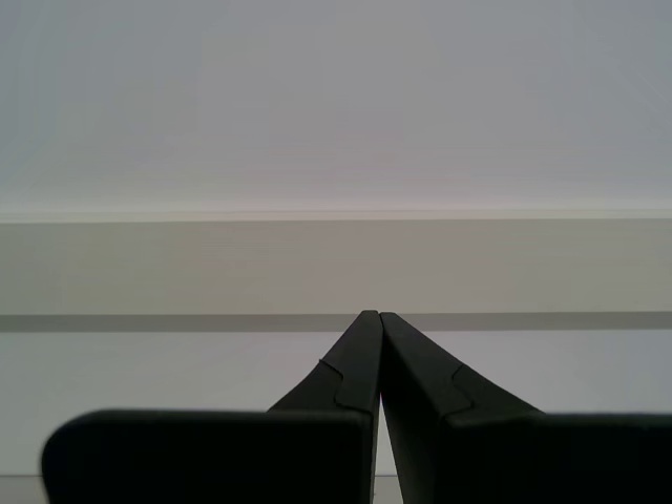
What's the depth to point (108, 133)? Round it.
Approximately 33 centimeters.
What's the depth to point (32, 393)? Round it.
Approximately 40 centimeters.
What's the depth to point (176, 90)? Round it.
Approximately 32 centimeters.
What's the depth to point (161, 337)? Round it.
Approximately 38 centimeters.
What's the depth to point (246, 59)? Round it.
Approximately 31 centimeters.
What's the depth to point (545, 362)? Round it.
Approximately 37 centimeters.
